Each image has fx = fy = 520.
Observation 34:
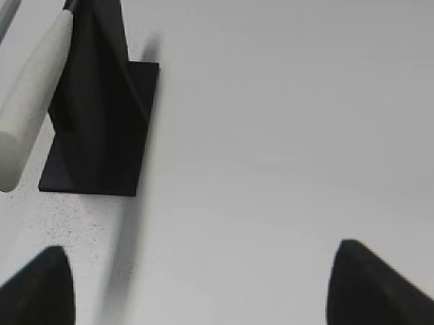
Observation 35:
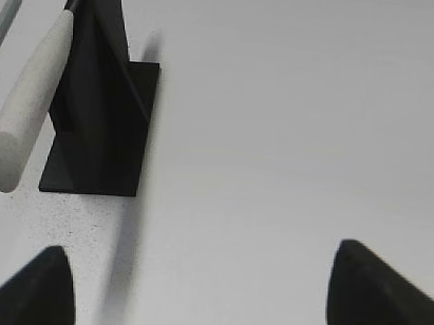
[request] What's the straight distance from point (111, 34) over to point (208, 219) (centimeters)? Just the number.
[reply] 16.3
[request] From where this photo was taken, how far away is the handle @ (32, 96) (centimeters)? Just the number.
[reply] 27.5
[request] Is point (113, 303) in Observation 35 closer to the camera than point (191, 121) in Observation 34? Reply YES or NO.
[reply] YES
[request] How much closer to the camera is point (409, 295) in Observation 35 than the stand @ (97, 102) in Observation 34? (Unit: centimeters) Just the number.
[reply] 30.5
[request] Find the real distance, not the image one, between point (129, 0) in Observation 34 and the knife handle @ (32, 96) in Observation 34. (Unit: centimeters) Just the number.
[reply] 33.3
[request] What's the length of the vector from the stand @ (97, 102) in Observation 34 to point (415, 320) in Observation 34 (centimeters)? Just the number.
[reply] 34.3
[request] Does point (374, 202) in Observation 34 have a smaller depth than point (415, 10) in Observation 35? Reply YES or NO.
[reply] YES
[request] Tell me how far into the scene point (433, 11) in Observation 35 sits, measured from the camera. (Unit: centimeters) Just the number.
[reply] 56.7
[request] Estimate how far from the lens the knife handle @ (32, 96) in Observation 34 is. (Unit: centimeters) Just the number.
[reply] 27.5
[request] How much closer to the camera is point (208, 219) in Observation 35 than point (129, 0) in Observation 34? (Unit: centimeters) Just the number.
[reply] 17.4
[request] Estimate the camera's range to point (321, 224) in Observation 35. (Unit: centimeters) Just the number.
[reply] 40.0
